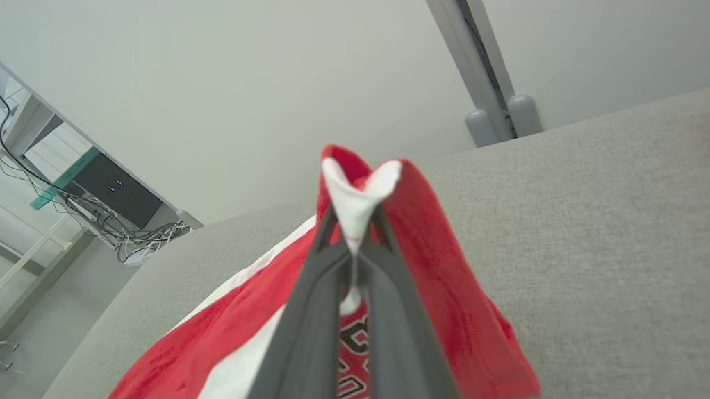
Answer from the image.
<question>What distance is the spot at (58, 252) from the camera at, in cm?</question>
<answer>227.4 cm</answer>
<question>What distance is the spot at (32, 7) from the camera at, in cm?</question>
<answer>66.3 cm</answer>
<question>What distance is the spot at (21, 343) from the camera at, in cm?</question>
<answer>195.2 cm</answer>
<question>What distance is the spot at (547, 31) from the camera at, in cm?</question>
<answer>45.9 cm</answer>
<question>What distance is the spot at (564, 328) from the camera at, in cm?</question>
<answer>17.1 cm</answer>
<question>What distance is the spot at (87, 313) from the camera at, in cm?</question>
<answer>213.3 cm</answer>
